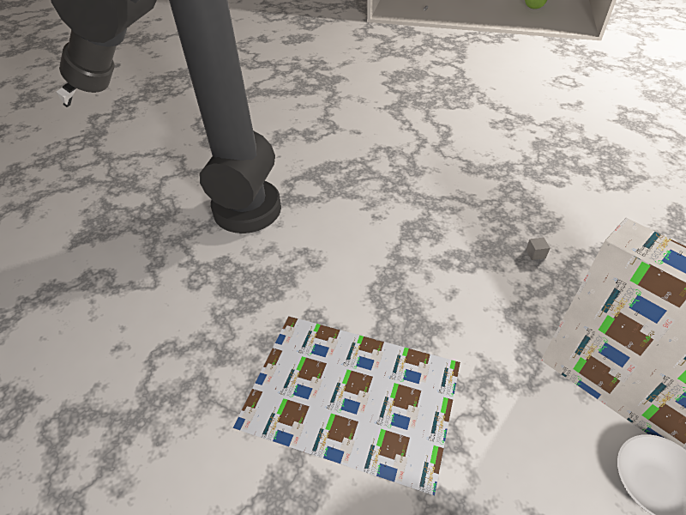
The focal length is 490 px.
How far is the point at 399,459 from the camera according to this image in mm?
675

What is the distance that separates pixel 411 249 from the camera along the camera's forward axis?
3.112 ft

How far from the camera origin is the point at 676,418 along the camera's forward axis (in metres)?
0.642

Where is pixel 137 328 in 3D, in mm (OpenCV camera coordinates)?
(-351, 121, 833)

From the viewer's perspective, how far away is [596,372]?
27.67 inches

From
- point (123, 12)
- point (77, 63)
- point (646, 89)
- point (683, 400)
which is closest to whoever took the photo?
point (683, 400)

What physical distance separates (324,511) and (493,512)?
218 millimetres

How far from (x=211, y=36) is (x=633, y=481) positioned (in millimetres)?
860

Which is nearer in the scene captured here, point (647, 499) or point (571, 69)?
point (647, 499)

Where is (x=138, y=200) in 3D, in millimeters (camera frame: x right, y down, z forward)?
(-446, -124, 1062)

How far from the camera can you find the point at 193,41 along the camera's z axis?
732 mm

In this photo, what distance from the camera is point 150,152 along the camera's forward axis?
3.885ft

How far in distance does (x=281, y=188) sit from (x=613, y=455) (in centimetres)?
78.1

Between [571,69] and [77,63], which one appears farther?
[571,69]

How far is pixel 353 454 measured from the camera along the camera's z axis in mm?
681

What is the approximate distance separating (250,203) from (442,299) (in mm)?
415

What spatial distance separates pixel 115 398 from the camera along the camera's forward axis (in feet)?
2.444
